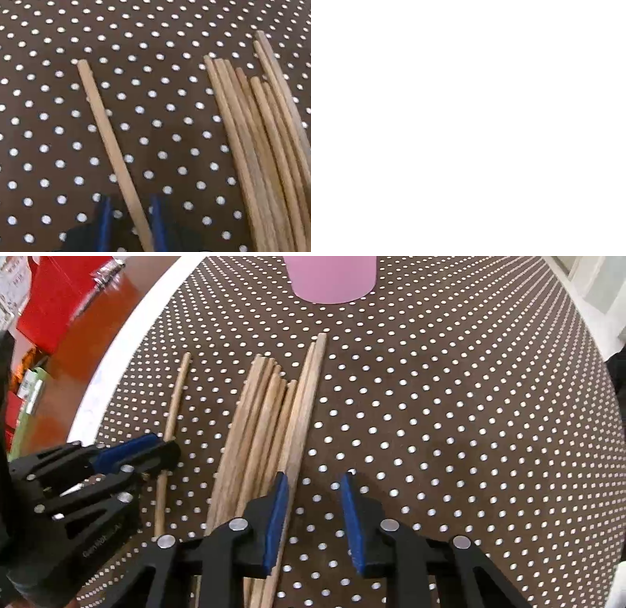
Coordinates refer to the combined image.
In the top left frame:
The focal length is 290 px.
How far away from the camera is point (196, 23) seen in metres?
0.175

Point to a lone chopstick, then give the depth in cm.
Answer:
[114, 156], 13.0 cm

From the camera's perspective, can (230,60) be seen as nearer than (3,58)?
No

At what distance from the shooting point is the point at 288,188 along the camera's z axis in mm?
133

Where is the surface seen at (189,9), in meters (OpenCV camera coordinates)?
(0.024, -0.077, 0.180)

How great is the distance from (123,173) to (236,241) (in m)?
0.061

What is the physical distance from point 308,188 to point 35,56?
0.538 feet

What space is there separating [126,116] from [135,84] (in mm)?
21

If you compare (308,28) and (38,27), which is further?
(308,28)

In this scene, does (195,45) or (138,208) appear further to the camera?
(195,45)

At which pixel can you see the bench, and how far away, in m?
(32,15), 0.161 m

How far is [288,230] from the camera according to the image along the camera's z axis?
0.124 meters

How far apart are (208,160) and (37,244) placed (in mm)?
87

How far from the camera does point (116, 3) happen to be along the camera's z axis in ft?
0.569

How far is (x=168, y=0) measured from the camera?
0.183m

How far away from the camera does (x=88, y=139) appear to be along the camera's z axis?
132mm

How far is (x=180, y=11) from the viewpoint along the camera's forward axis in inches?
7.00

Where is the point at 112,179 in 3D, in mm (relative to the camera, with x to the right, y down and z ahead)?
(-19, 24, 127)

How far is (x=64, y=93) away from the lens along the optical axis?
0.461ft
